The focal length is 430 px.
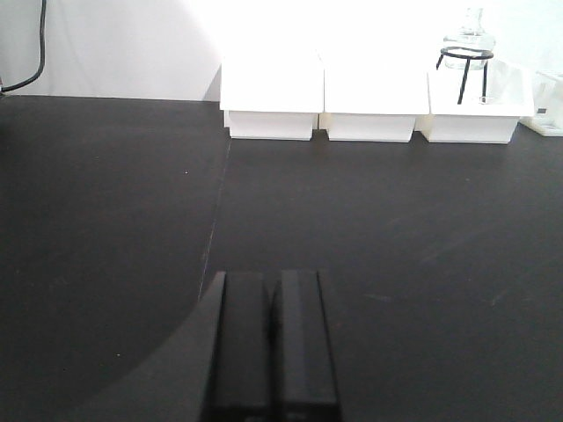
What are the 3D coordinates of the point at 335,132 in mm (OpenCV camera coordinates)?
(104, -91, 671)

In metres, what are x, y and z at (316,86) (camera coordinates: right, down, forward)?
(0.071, -0.156, 0.648)

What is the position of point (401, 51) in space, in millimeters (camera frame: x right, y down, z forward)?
(248, -259, 809)

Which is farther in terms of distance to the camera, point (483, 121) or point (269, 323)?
point (483, 121)

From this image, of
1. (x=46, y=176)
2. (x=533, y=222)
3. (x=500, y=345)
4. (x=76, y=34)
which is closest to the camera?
(x=500, y=345)

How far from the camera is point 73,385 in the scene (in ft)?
0.905

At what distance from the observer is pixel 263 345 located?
87 millimetres

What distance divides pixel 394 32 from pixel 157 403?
836mm

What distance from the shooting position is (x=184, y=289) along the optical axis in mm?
358

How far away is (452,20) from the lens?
31.10 inches

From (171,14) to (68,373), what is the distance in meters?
0.651

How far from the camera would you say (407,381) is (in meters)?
0.284

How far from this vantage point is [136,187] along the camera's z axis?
0.515m

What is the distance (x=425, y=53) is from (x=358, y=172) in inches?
14.83

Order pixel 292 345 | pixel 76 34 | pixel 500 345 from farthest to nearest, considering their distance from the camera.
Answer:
pixel 76 34 > pixel 500 345 > pixel 292 345

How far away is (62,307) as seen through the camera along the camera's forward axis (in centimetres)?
33.7

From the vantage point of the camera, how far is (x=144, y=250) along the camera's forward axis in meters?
0.406

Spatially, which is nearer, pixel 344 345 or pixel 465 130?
pixel 344 345

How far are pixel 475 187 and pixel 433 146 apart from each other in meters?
0.138

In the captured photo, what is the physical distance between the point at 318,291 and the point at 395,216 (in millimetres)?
394

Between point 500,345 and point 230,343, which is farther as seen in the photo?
point 500,345

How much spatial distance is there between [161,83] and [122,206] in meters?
0.420

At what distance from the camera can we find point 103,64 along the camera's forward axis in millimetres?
810
